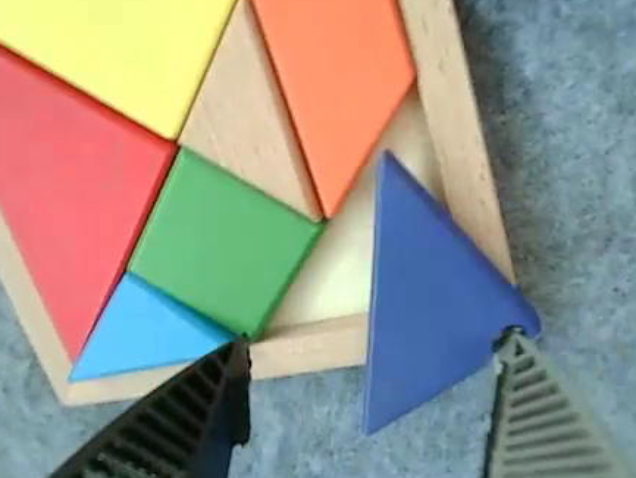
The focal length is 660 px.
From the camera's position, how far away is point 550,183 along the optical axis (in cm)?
13.9

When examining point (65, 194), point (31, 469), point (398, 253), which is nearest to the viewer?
point (398, 253)

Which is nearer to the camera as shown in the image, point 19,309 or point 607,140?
point 607,140

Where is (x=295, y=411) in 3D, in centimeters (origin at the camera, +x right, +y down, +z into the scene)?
(-0.6, 4.5, 17.2)

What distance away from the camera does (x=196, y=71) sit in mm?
133

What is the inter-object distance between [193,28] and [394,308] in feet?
0.220

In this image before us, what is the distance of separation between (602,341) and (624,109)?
5.1 cm

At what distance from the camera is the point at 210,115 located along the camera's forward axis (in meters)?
0.136

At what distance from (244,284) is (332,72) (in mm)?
51

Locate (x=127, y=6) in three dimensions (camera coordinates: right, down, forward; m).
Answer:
(-0.038, -0.046, 0.131)

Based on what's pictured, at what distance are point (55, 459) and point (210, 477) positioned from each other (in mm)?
116

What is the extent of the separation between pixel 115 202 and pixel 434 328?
7.5 cm

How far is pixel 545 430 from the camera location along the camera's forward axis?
0.311 ft

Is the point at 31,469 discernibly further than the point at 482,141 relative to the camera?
Yes

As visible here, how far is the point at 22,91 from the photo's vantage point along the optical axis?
0.142m

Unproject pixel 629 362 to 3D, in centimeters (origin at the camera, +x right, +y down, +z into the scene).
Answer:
(6.9, 2.7, 15.0)

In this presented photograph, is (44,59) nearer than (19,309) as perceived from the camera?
Yes

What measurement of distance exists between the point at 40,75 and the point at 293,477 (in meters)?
0.120

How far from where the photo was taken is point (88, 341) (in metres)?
0.162

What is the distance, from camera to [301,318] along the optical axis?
0.159 meters

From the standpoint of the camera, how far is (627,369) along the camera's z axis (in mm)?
151

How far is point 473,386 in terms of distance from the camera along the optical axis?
160mm

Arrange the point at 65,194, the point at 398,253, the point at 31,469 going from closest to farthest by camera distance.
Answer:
the point at 398,253
the point at 65,194
the point at 31,469
